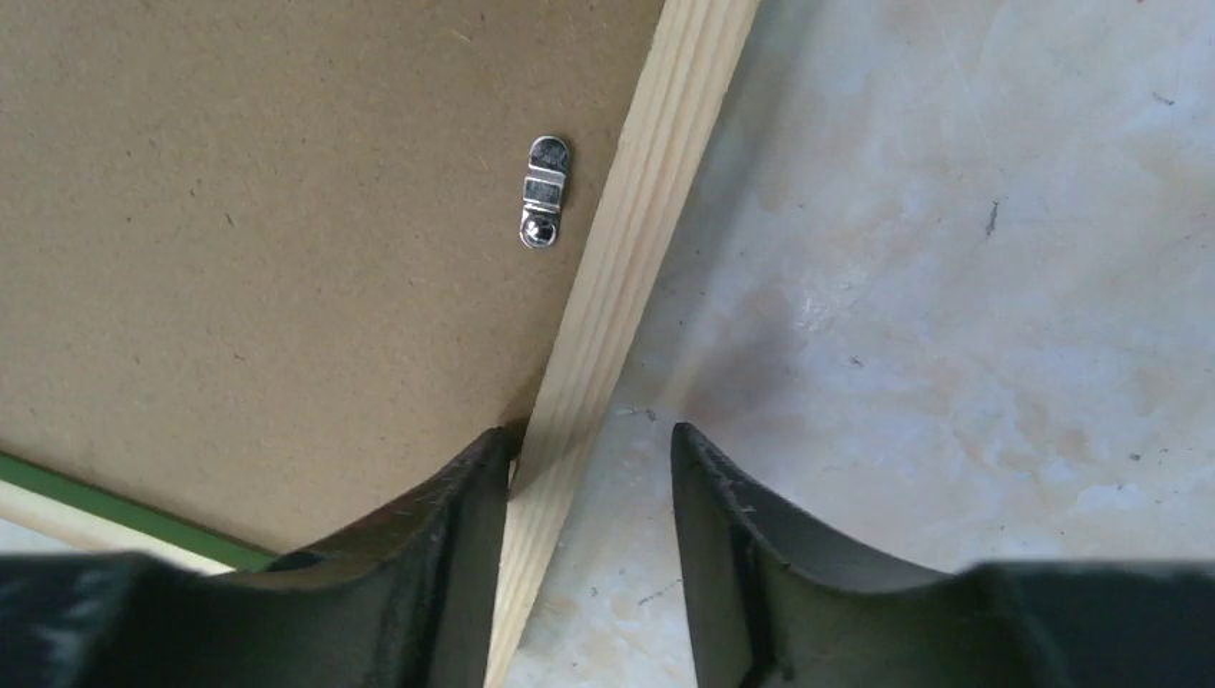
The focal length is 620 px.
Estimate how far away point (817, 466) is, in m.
0.152
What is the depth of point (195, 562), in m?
0.173
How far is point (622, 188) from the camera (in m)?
0.116
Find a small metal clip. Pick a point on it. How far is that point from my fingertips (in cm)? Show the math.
Where the fingertips would meet: at (591, 434), depth ≈ 14.9 cm
Small metal clip: at (550, 151), depth ≈ 12.1 cm
Forward = object depth - fingertip depth = 12.1 - 14.9 = -2.8 cm
Right of the fingertips ≈ -0.7 cm
Down from the fingertips ≈ -5.9 cm
Distance = √(forward² + right² + down²) = √((-2.8)² + (-0.7)² + (-5.9)²) = 6.6 cm
